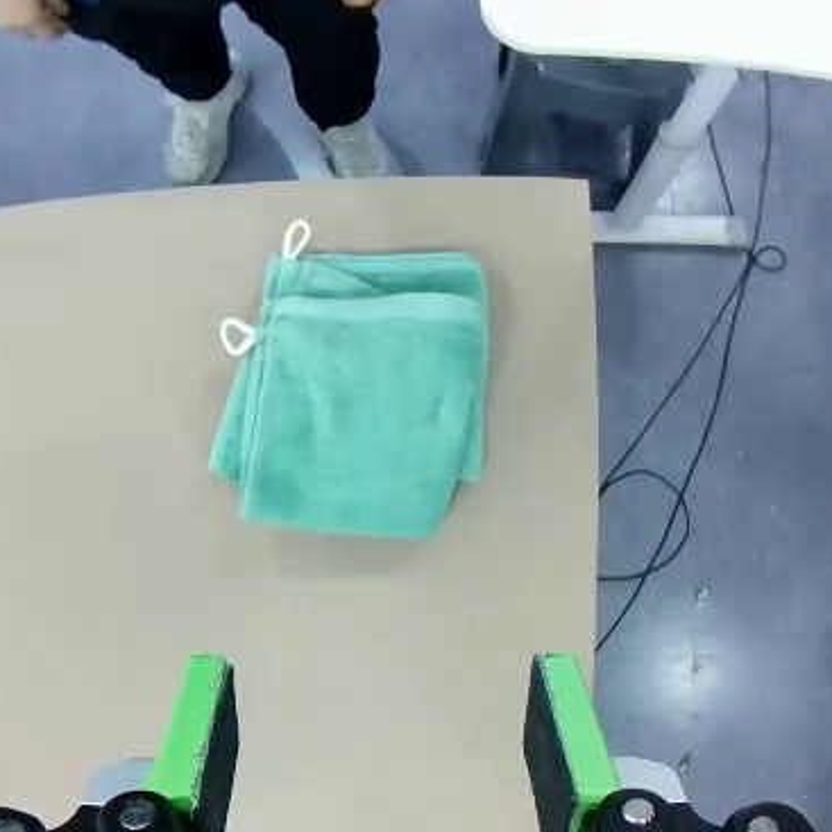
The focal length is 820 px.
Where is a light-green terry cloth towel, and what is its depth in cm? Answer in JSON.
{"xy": [350, 434], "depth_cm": 58.9}
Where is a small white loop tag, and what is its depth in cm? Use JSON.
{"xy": [230, 327], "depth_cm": 65.1}
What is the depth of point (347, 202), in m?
0.646
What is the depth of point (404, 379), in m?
0.573
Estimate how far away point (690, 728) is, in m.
1.471
